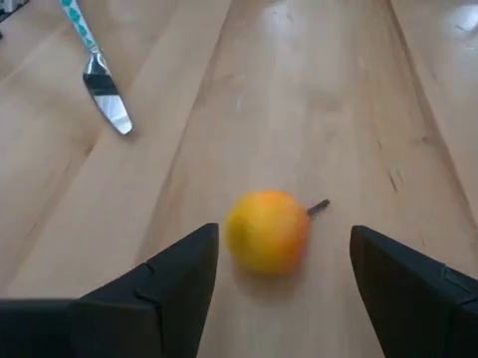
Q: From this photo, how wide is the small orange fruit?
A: 3.3 centimetres
